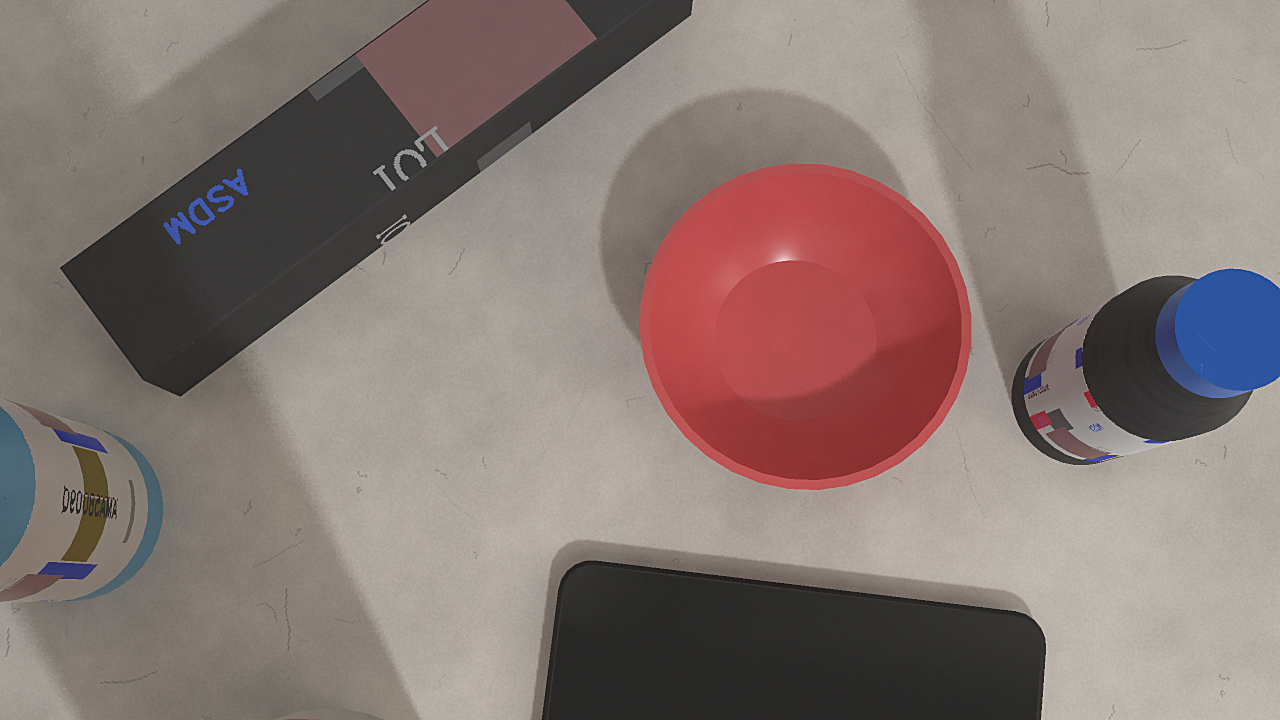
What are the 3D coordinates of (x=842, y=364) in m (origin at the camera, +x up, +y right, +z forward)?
(-0.001, 0.066, 0.464)

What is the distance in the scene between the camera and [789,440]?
1.493 feet

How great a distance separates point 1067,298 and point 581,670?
199 millimetres

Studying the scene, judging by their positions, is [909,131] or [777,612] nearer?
[777,612]

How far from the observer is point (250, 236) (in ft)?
1.425

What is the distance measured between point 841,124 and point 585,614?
0.600 ft

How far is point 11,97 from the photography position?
48.0 centimetres

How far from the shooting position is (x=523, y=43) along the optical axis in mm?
445

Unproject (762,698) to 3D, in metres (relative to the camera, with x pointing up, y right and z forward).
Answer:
(-0.104, 0.038, 0.442)

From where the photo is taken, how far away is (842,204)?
0.456m

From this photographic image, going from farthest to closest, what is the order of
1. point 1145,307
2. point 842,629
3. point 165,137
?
point 165,137, point 842,629, point 1145,307

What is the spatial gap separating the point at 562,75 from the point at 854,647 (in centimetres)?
20.0

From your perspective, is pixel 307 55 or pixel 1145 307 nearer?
pixel 1145 307

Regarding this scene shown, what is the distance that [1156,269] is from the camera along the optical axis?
1.556 feet

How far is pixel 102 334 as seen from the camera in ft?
1.534

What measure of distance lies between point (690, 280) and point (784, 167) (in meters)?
0.047

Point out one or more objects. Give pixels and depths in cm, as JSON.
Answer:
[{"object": "bottle", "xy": [1150, 366], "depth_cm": 36.4}]

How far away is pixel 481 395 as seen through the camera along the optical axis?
46.5 cm
